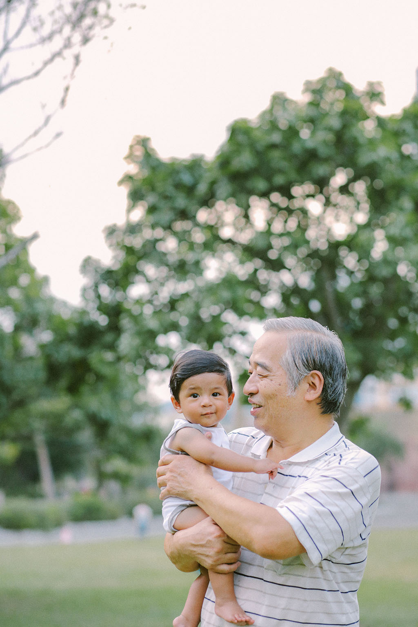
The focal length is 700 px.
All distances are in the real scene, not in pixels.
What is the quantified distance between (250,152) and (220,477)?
748cm

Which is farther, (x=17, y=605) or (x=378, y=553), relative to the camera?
(x=378, y=553)

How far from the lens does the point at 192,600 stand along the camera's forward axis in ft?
7.73

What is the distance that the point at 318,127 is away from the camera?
30.8 feet

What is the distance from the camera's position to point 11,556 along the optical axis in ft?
69.7

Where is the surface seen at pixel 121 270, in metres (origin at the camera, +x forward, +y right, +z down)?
(10.09, -1.27, -0.63)

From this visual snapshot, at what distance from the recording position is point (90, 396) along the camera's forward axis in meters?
11.2

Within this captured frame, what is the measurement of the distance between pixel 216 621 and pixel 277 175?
298 inches

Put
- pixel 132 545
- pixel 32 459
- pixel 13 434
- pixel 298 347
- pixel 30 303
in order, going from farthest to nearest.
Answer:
1. pixel 32 459
2. pixel 13 434
3. pixel 132 545
4. pixel 30 303
5. pixel 298 347

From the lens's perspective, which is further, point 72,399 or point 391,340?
point 72,399

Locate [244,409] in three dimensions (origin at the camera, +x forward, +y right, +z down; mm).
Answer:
(20859, 1066, 2868)

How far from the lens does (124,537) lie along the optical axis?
88.1 feet

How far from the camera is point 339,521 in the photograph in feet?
6.32

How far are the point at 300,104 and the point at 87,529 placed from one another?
26.6 meters

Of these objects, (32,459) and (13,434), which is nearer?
(13,434)

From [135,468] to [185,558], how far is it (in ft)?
135

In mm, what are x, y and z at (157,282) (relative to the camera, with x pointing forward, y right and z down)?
(9938, -728, -438)

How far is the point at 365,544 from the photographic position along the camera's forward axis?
211 cm

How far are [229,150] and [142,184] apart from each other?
1.41m

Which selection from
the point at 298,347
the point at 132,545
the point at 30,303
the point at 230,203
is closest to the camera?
the point at 298,347

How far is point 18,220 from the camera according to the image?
14.4 meters

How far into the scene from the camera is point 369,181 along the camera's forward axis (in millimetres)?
9859

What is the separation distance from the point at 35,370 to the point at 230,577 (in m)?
10.7
